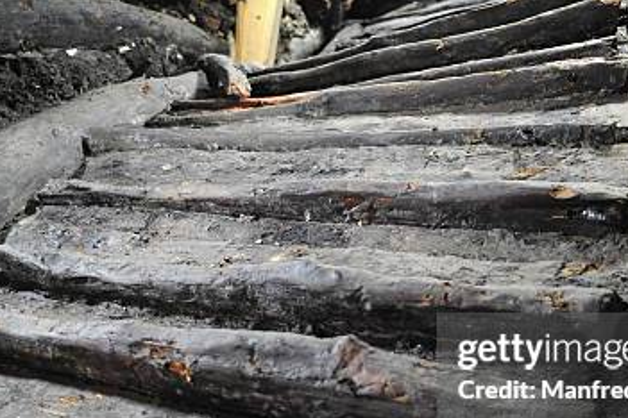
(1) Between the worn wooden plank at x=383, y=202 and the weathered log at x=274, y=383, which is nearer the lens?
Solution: weathered log
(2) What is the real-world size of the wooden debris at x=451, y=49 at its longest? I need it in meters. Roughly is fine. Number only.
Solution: 1.0
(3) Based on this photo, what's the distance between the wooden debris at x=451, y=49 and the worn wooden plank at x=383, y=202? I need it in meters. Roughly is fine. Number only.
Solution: 0.8
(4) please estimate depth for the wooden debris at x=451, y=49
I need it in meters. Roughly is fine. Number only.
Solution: 2.1
